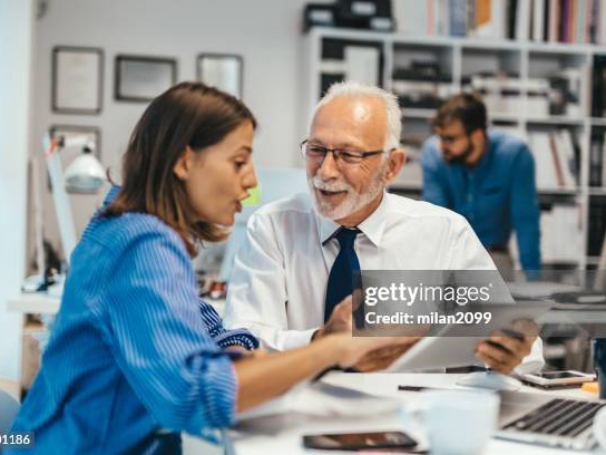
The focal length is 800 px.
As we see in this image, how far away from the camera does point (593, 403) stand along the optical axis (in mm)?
1282

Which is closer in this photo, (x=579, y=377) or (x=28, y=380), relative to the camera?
(x=579, y=377)

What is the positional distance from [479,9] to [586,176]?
3.82 feet

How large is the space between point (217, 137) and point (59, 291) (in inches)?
69.0

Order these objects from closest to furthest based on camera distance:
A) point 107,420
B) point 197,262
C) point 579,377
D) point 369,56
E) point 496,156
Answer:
point 107,420, point 579,377, point 197,262, point 496,156, point 369,56

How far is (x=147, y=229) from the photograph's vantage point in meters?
1.06

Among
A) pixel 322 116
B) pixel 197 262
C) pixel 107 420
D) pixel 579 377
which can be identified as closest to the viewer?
pixel 107 420

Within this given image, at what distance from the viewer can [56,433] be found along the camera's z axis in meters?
1.12

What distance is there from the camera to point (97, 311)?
3.47 feet

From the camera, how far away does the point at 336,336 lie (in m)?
1.05

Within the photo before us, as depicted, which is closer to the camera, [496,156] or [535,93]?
[496,156]

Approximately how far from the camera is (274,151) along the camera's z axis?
4.79 metres

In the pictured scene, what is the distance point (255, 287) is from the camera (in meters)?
1.78

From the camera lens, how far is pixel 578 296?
1.87 meters

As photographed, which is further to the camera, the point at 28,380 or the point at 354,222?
the point at 28,380

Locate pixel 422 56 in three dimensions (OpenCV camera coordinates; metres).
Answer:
(0.73, -1.04, 4.85)

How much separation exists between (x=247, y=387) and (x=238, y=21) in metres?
4.00

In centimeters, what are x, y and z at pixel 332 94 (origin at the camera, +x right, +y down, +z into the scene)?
(7, -31, 186)

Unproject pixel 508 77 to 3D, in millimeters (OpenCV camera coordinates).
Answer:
(1201, -876, 4675)

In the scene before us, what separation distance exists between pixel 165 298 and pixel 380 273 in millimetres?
847

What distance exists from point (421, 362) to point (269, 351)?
1.41 ft

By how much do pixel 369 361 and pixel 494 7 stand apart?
3.75 metres

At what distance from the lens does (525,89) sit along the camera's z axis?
4661mm
